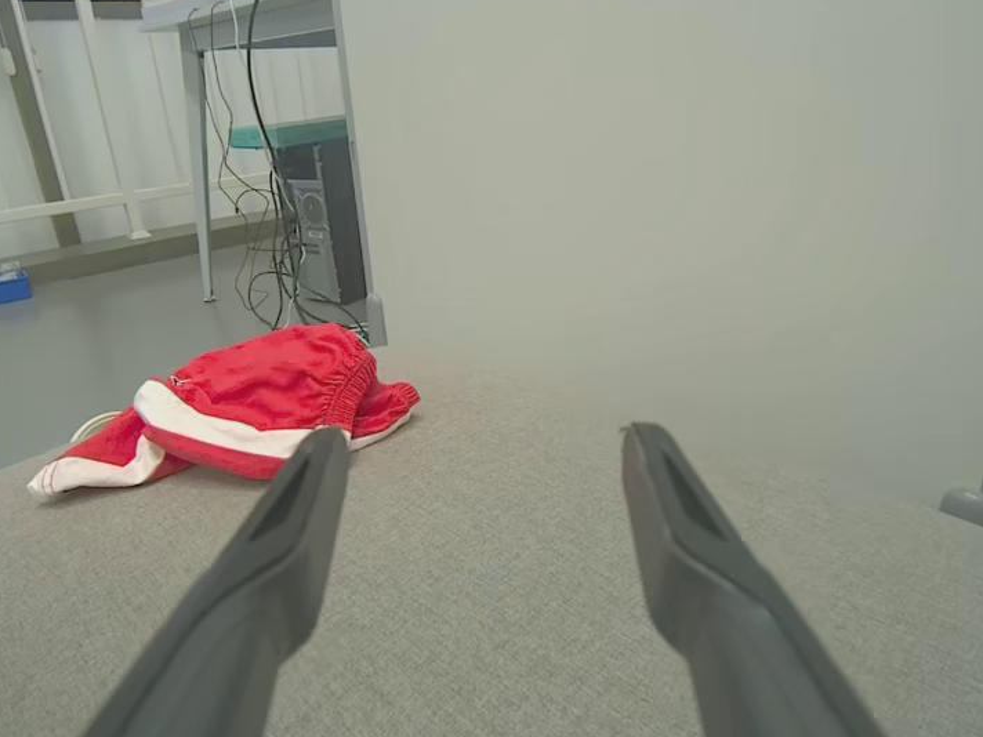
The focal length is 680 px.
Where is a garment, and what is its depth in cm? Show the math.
Location: (228, 416)
Opposite edges: (30, 482), (376, 371)
Span in the image = sqrt((376 - 30)^2 + (482 - 371)^2) = 363 px
True span: about 21.8 cm
Depth = focal length * true span / span in the image = 680 * 21.8 / 363 = 40.8 cm
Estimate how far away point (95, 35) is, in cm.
235.6
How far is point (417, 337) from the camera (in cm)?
117.8
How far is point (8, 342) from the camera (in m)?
1.868
